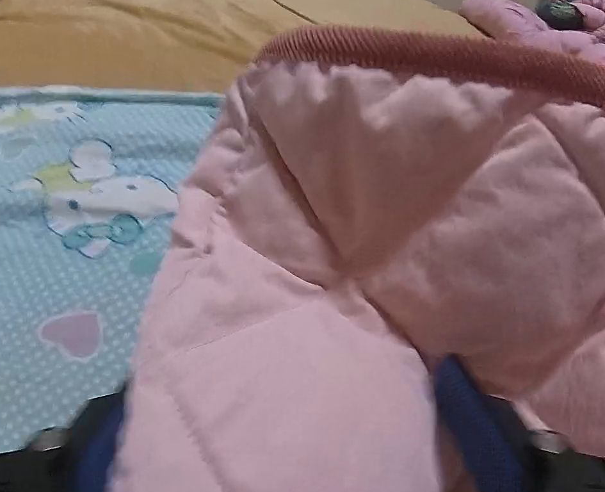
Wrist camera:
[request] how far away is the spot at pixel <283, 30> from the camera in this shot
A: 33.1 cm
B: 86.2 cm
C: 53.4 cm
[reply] C
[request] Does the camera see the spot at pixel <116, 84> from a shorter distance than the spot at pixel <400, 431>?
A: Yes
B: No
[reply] B
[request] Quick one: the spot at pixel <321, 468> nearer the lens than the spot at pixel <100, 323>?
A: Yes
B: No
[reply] A
